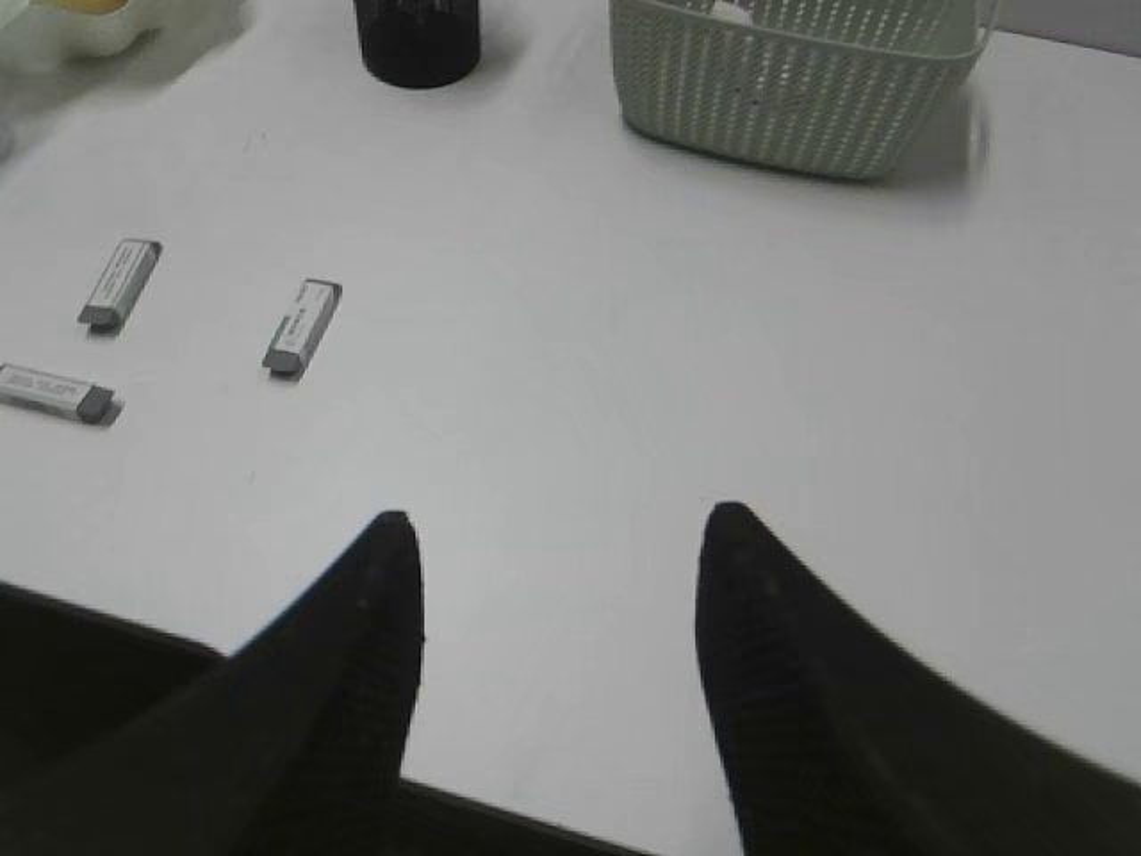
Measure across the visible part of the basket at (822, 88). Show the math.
Physical span ≈ 17.8 cm
Edge pixels: (617, 90), (954, 90)
Span in pixels = 954 - 617 = 337 px
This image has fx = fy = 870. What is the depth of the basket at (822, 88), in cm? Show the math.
Depth = focal length * physical span / span in pixels = 870 * 17.8 / 337 = 46.0 cm
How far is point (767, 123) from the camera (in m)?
0.481
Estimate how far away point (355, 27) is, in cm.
57.3
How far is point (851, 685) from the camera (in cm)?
7.7
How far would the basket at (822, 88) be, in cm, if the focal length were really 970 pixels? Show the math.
Depth = focal length * physical span / span in pixels = 970 * 17.8 / 337 = 51.2 cm
